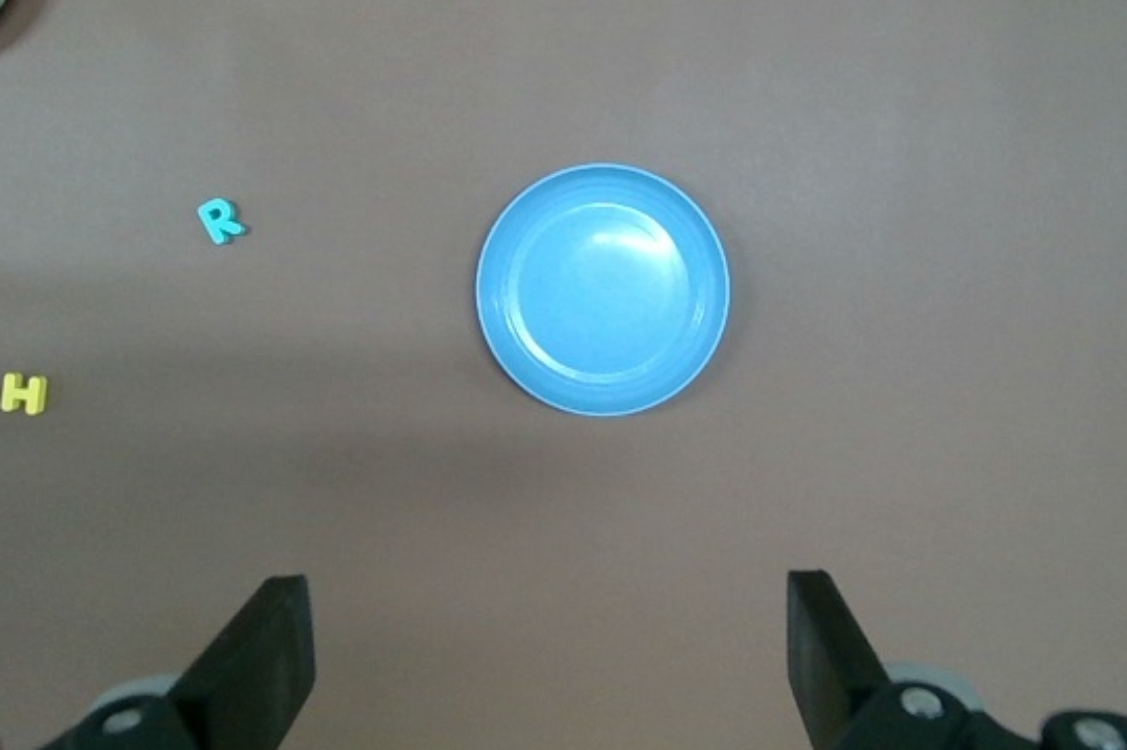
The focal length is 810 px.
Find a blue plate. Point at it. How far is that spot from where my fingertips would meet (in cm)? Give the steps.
Where the fingertips would meet: at (551, 583), depth ≈ 16.4 cm
Blue plate: at (603, 287), depth ≈ 64.5 cm
Forward = object depth − fingertip depth = 64.5 − 16.4 = 48.1 cm
Right of the fingertips ≈ 0.9 cm
Down from the fingertips ≈ -6.2 cm
Distance = √(forward² + right² + down²) = √(48.1² + 0.9² + (-6.2)²) = 48.5 cm
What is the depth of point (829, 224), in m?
0.65
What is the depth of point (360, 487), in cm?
66.3
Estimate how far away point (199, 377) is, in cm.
66.0
